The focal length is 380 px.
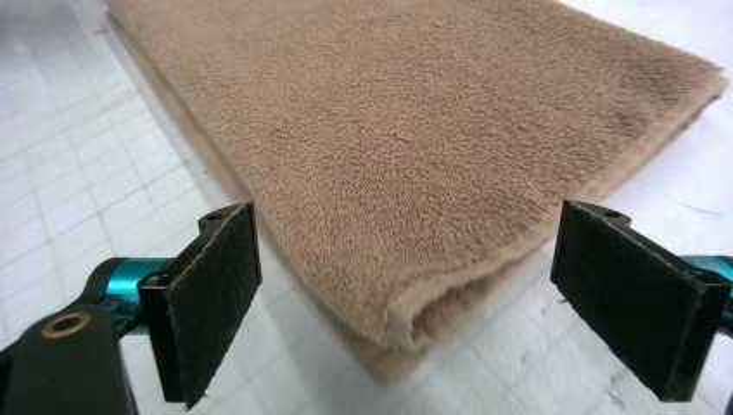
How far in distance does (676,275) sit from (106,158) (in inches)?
9.73

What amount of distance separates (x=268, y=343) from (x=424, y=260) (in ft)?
0.223

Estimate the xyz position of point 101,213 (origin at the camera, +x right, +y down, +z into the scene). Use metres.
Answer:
(-0.132, 0.003, 0.186)

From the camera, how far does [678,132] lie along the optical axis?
0.582 feet

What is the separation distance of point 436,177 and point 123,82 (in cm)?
22.2

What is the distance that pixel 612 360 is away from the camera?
0.421 ft

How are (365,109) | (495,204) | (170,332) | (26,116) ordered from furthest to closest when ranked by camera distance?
(26,116), (365,109), (495,204), (170,332)

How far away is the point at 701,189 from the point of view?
6.36 inches

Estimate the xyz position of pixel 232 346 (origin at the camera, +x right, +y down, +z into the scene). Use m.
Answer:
(-0.051, 0.053, 0.143)

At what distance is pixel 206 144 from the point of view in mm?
195

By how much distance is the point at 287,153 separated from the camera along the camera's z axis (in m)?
0.164

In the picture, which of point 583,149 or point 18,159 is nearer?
point 583,149

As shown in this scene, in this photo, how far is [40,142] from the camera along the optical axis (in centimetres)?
22.0

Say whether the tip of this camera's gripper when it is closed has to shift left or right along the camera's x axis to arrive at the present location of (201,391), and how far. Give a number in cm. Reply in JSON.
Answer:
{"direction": "left", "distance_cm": 4.1}

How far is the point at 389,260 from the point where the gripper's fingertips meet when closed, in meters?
0.020

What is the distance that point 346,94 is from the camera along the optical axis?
18.5 centimetres

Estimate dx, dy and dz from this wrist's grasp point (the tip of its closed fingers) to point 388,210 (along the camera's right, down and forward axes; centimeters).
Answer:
(0.0, -0.8, 3.1)

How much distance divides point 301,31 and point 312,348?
0.584ft

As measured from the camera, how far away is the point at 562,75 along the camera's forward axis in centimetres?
17.5

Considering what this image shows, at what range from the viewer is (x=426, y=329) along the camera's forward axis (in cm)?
12.2

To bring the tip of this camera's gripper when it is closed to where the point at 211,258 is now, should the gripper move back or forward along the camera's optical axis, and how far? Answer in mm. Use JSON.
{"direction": "back", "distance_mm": 34}

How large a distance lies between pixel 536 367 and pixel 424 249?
0.056 meters

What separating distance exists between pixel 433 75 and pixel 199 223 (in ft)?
0.466

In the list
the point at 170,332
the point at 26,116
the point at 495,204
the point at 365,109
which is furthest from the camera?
the point at 26,116

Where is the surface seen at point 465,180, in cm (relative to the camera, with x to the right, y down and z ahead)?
(4.0, -1.1, 14.9)

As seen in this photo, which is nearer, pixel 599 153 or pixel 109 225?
pixel 599 153
